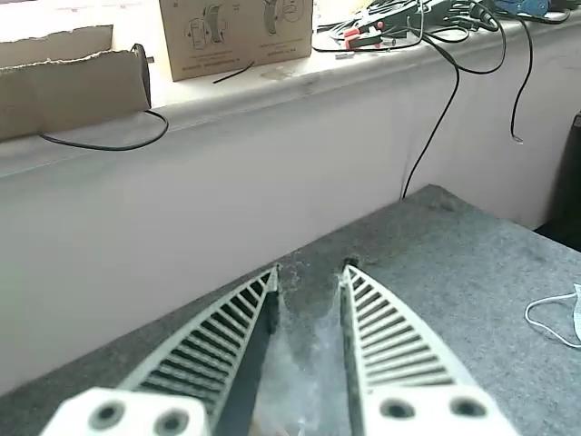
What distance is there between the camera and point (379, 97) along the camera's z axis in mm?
572

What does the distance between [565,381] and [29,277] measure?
1.784ft

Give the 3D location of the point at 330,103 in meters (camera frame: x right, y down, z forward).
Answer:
(0.052, -0.147, 0.525)

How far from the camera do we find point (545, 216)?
1.158 metres

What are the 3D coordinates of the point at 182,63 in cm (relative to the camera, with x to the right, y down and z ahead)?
(-11.4, -16.4, 43.7)

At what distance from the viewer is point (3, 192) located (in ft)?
1.172

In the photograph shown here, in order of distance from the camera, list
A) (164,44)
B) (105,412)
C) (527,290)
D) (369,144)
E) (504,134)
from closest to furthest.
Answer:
(105,412) < (164,44) < (527,290) < (369,144) < (504,134)

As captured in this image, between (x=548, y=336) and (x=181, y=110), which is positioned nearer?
(x=181, y=110)

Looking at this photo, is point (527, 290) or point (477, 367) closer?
point (477, 367)

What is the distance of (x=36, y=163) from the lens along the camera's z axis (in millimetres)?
341

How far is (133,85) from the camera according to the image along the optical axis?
0.326 metres

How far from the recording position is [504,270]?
0.554m

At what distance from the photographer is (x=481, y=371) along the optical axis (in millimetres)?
430

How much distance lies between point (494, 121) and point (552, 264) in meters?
0.322

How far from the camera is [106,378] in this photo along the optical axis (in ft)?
1.468

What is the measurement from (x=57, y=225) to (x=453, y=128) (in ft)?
2.003

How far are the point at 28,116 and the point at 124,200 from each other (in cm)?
13.5
